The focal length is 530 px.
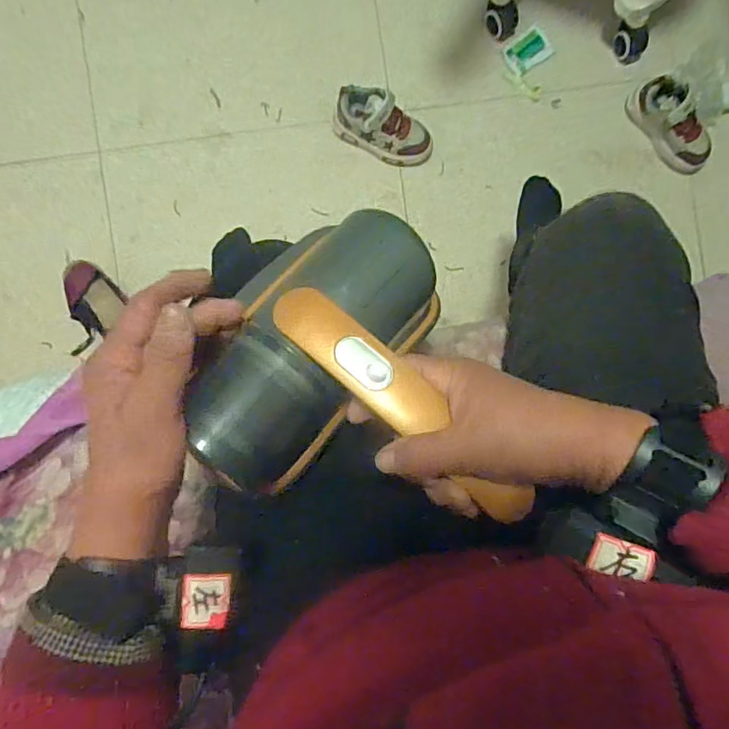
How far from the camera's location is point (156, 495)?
0.257 m

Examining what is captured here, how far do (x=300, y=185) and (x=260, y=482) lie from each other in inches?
36.47

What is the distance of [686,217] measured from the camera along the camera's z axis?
122.5cm

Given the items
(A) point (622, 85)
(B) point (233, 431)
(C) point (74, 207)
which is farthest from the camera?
(A) point (622, 85)

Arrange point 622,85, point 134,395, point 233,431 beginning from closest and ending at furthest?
point 134,395
point 233,431
point 622,85

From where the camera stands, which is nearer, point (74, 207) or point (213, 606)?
point (213, 606)

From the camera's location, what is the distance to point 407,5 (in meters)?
1.191

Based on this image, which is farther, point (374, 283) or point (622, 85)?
point (622, 85)

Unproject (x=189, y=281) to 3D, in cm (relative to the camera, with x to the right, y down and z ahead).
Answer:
(-9.6, -4.4, 29.3)

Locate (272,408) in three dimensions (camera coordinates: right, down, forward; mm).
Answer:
(-52, 26, 299)

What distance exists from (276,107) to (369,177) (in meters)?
0.243

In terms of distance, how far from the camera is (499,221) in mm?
1160

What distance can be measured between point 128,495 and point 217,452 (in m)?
0.052

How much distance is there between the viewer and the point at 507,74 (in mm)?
1192

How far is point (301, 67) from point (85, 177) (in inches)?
19.58

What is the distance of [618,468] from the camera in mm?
240

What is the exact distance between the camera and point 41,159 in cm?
110.2

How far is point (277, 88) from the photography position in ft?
3.821

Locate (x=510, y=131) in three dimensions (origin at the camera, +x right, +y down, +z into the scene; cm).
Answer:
(30.7, -48.5, 118.7)

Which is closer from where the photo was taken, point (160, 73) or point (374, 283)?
point (374, 283)

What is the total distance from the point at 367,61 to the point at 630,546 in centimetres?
117.4

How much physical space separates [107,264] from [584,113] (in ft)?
3.431

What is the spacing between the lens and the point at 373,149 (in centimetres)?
113.1
